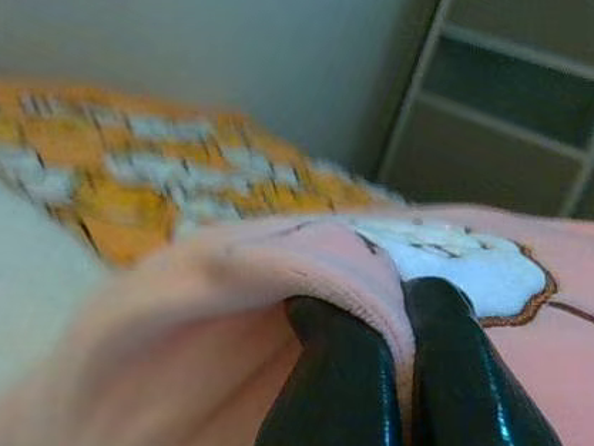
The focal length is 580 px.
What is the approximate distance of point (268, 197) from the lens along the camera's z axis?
3.104ft

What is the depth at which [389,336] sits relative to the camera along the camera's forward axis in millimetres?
74

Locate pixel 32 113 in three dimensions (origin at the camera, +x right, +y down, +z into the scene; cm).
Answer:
(-41.8, -17.3, 95.7)

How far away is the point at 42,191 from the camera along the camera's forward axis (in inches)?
28.67

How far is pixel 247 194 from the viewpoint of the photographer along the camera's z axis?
93.1cm

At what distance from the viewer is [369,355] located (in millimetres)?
70

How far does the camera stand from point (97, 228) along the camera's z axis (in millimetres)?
676

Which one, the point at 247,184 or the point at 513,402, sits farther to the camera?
the point at 247,184

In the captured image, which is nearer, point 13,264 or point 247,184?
point 13,264

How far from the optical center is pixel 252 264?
95 millimetres

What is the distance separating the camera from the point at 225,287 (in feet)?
0.331

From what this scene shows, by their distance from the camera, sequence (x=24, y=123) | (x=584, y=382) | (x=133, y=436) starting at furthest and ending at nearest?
(x=24, y=123), (x=133, y=436), (x=584, y=382)

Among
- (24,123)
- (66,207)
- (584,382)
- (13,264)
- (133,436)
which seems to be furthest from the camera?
(24,123)

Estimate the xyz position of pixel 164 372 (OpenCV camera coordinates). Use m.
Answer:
(-0.028, 0.032, 0.123)

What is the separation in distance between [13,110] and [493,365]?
3.312 ft

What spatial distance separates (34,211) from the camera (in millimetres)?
688

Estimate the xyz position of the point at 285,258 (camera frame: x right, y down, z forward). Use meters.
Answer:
(-0.002, 0.006, 0.091)

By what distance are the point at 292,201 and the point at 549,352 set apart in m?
0.851

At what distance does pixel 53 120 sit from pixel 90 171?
0.642ft

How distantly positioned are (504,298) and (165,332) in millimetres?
72

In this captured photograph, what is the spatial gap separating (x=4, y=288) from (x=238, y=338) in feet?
1.624

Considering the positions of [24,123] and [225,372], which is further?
[24,123]

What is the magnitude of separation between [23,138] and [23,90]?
230 mm
